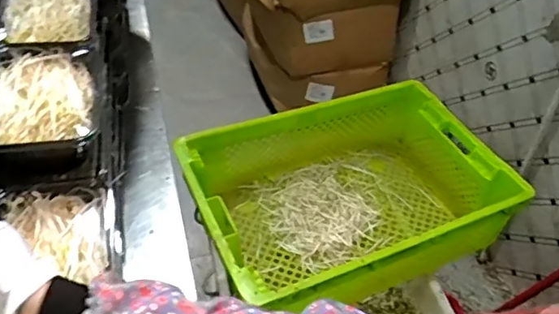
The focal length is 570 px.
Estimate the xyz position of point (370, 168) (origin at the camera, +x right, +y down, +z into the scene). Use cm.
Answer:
(22.1, 2.8, 138.6)

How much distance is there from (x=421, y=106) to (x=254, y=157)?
0.41 metres

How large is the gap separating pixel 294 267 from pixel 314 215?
0.13 meters

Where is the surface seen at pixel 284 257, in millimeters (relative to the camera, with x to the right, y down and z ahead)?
(10, 206, 1178)

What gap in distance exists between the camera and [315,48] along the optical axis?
2.13m

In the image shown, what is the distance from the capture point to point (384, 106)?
4.343 feet

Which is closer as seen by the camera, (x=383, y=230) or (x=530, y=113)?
(x=383, y=230)

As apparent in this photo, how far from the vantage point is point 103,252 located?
1.875 feet

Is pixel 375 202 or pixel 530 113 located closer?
pixel 375 202

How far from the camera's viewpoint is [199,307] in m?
0.44

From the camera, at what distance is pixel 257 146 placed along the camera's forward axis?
1.30m

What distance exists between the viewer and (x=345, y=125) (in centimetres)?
135.8

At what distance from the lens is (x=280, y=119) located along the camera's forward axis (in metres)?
1.24

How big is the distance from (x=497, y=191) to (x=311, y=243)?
1.308ft

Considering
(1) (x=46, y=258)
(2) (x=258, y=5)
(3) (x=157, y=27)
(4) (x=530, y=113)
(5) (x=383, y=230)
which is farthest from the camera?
(3) (x=157, y=27)

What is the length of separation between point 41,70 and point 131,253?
331mm

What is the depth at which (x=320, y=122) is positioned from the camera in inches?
51.99

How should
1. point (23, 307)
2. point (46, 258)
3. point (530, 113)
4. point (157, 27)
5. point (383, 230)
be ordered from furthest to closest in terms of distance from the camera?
point (157, 27) > point (530, 113) > point (383, 230) > point (46, 258) > point (23, 307)

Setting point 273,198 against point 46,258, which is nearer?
point 46,258

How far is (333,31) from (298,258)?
3.728 ft

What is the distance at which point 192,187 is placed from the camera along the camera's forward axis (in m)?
1.10

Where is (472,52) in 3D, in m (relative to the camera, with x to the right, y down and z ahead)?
(0.634, -0.344, 1.858)

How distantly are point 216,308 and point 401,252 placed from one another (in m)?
0.65
